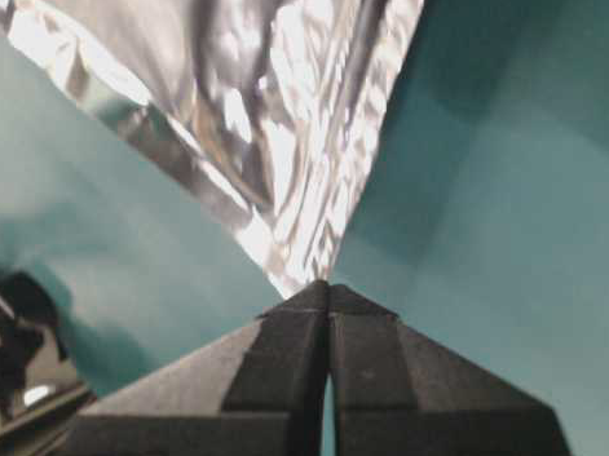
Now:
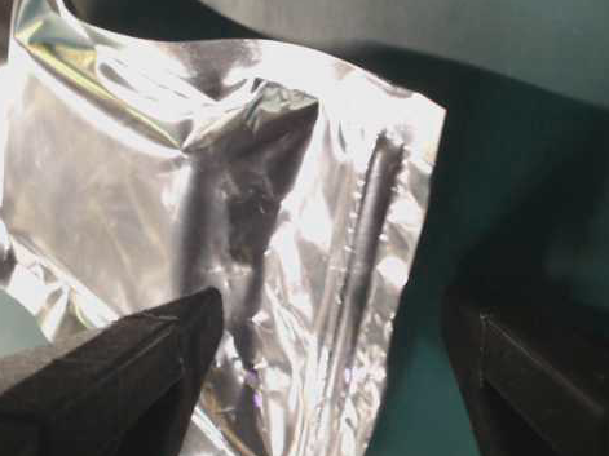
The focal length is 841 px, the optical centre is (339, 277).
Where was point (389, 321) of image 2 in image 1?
[384, 96]
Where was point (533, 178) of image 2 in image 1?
out of view
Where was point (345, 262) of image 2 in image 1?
[347, 43]
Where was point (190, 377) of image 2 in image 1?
on the gripper
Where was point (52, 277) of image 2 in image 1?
[55, 25]
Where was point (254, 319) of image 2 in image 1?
[260, 84]
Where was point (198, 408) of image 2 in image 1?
[208, 160]
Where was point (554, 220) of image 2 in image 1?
[527, 17]
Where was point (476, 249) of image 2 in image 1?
[459, 37]
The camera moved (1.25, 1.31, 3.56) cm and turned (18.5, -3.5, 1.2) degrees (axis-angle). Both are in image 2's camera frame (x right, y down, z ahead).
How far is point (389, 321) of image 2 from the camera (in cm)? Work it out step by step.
Same point in image 1: (384, 96)
Lens distortion: small
Corrected for the turn = (384, 96) rotated by (-18.5, 3.5, -1.2) degrees = (434, 369)
Shift in y = 369 - 321 = 48 px
Pixels from centre = 369 - 277 = 92 px
Depth = (focal length · move down - pixels from centre · move ahead) / shift = (841 · 1.31 - 92 · 3.56) / 48 = (1101.71 - 327.52) / 48 = 774.19 / 48 = 16.1 cm
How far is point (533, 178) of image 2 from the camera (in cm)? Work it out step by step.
Same point in image 1: out of view, so can't triangulate
Estimated depth ≈ 15.0 cm
